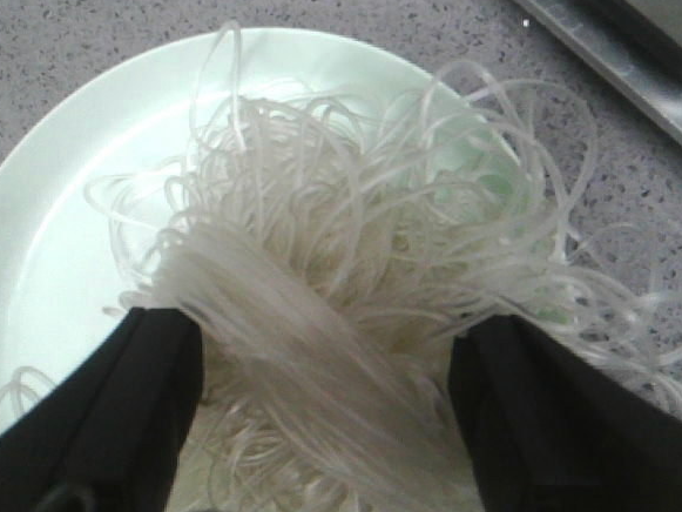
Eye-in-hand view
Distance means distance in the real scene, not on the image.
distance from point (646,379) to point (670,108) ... 73 mm
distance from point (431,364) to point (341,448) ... 26 mm
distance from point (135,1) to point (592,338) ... 195 mm
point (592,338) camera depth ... 161 mm
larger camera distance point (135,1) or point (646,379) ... point (135,1)
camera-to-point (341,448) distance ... 119 mm
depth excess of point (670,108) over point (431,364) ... 28 mm
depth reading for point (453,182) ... 160 mm
